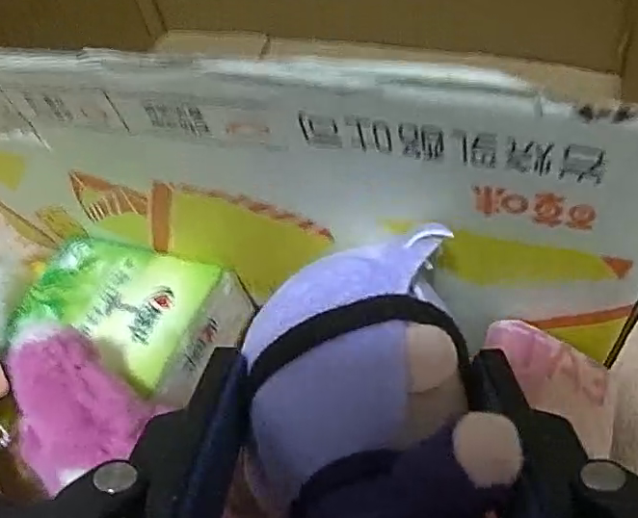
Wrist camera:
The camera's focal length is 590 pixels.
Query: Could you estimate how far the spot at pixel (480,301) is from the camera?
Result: About 0.137 metres from the camera.
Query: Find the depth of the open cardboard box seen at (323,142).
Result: I'd estimate 0.109 metres.
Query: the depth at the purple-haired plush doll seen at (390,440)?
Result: Maybe 0.098 metres.
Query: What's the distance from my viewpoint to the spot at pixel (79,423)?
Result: The spot at pixel (79,423) sits about 0.127 metres away.
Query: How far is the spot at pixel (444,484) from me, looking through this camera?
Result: Around 0.081 metres.
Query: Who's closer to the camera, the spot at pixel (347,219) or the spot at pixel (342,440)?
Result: The spot at pixel (342,440) sits closer.
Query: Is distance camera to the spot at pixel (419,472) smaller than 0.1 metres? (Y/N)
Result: Y.
